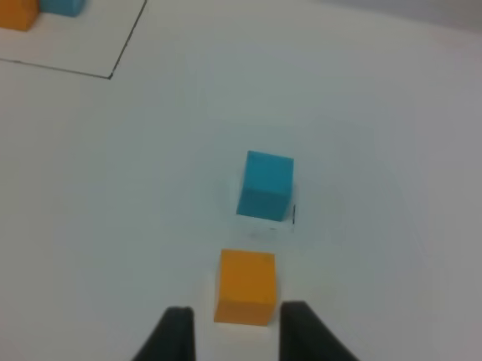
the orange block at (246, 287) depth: 13.8 inches
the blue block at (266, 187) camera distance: 16.2 inches
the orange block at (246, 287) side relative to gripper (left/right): right
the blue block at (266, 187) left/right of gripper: right
